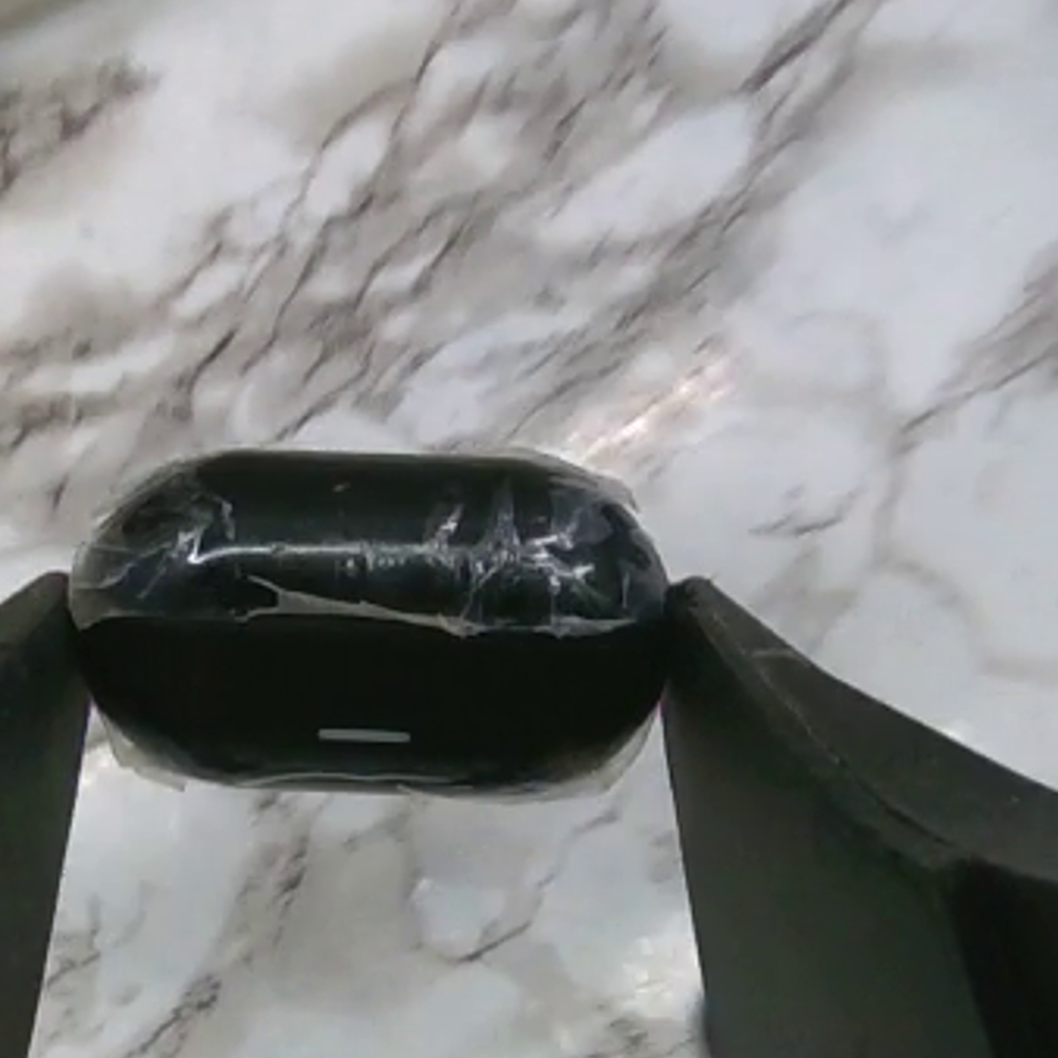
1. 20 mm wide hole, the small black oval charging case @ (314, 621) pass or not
no
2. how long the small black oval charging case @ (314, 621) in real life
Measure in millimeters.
It measures roughly 63 mm.
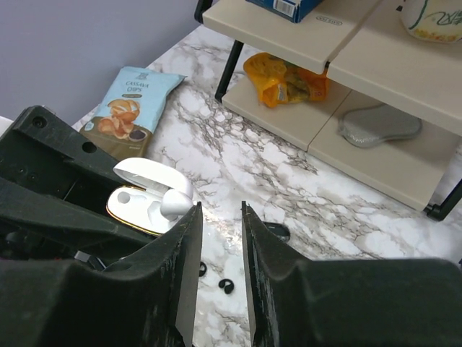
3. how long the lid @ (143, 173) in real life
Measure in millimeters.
It measures roughly 50 mm.
